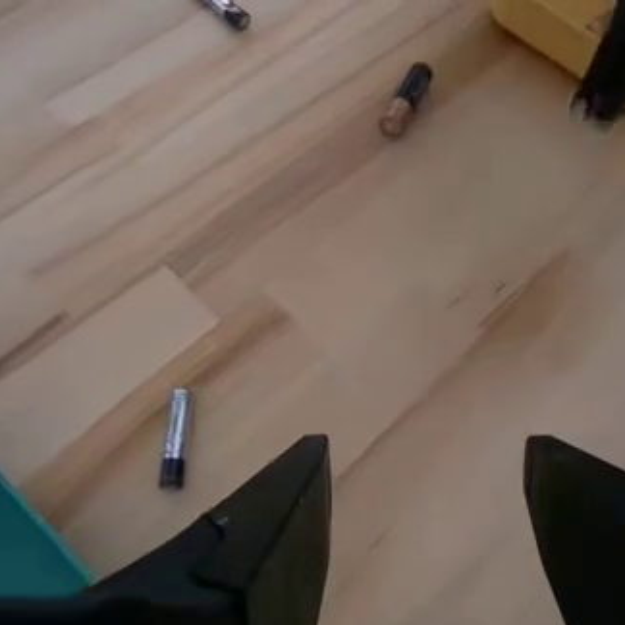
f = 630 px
Is the battery located on the left relative to the gripper in this image?
=> yes
Tell me whether the jaws would still fall short of the battery once pushed 21 cm along their axis.
=> no
